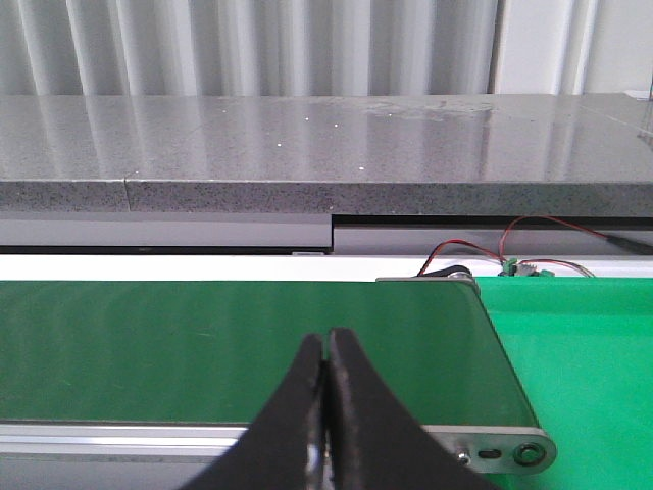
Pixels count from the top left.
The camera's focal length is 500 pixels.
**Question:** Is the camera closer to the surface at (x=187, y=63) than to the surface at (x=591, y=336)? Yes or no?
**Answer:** No

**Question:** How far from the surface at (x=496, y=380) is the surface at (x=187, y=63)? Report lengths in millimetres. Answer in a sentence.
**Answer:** The surface at (x=187, y=63) and the surface at (x=496, y=380) sit about 885 mm from each other.

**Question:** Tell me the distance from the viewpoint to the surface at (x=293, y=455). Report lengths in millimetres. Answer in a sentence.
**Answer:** The image puts the surface at (x=293, y=455) at a depth of 68 mm.

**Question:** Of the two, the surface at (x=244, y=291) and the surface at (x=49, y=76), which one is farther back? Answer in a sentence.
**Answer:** Of the surface at (x=244, y=291) and the surface at (x=49, y=76), the one with the larger depth is the surface at (x=49, y=76).

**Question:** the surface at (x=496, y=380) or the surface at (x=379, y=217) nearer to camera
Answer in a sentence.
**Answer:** Depth-wise, of the surface at (x=496, y=380) and the surface at (x=379, y=217), the nearer is the surface at (x=496, y=380).

